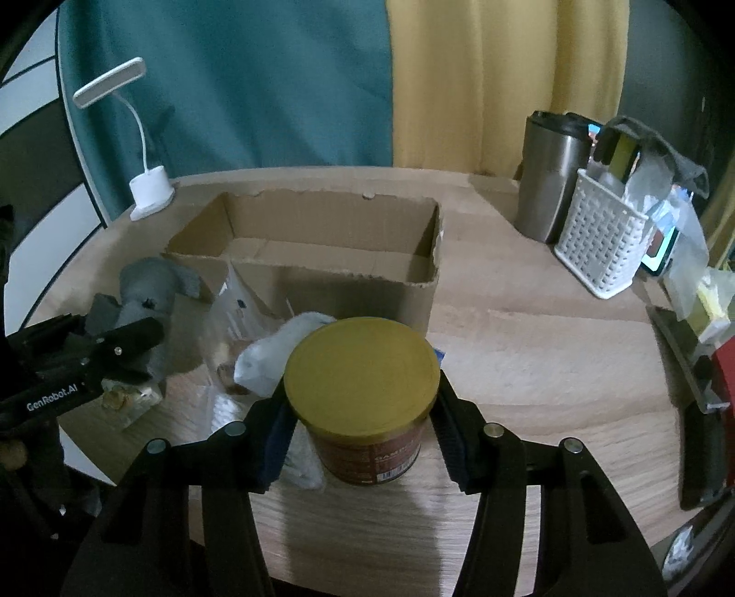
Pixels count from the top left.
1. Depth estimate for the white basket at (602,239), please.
around 21.4 cm
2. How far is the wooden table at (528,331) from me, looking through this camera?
around 22.6 cm
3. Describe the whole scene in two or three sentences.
A black gripper holds a round container with a yellow lid above a wood-grain table, with an open cardboard box behind it. A small white lamp stands at the back left, and a metal tumbler and a filled white basket are on the right. Teal and yellow curtains hang in the background, and another black gripper on the left is by a soft grey item.
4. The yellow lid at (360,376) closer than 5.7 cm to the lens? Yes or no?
no
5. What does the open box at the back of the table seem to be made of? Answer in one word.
Cardboard
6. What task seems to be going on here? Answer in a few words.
Picking up items, perhaps to box them
